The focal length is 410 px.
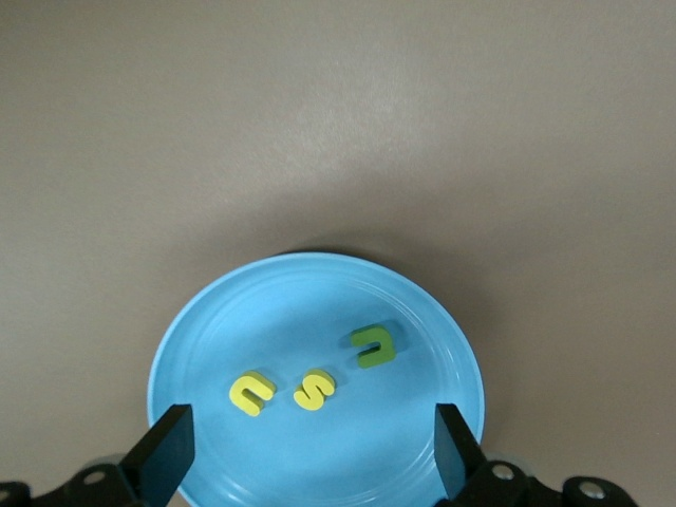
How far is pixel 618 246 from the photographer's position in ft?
0.784

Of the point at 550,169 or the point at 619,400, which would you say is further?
the point at 619,400

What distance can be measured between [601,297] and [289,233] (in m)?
0.191

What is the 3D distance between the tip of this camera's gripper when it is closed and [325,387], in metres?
0.083

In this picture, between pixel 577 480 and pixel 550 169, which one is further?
pixel 550 169

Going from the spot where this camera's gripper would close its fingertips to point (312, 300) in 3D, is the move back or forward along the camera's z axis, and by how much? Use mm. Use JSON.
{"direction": "forward", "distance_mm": 77}

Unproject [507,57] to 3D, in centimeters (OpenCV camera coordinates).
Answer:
(9.0, -10.8, 21.9)

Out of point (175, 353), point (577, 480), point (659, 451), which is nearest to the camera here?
point (577, 480)

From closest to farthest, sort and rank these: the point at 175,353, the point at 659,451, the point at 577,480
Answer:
the point at 577,480, the point at 175,353, the point at 659,451

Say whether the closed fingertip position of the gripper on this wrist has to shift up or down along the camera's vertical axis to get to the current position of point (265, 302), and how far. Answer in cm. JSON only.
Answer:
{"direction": "up", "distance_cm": 3.6}

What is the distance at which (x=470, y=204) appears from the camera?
0.235 metres

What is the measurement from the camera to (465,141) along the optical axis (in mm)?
229

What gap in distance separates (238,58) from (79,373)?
0.216m

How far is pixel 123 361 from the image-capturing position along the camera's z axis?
0.257 meters

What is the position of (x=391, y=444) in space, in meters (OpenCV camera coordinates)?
(0.032, 0.118, 0.259)

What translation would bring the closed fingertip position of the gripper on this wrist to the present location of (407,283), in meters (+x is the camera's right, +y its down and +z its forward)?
(0.045, -0.049, 0.053)

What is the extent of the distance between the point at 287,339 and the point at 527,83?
199 millimetres

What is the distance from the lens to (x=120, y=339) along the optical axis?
25.4cm

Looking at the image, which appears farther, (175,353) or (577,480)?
(175,353)

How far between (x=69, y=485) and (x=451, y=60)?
0.784 ft

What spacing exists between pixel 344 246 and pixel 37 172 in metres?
0.183

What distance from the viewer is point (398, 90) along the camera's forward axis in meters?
0.223

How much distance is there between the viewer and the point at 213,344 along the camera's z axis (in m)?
0.246

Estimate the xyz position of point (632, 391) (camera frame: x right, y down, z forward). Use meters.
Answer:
(0.184, 0.084, 0.256)

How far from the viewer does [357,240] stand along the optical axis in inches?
9.45

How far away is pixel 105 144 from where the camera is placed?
0.758 feet

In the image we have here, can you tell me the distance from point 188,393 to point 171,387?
0.037 ft
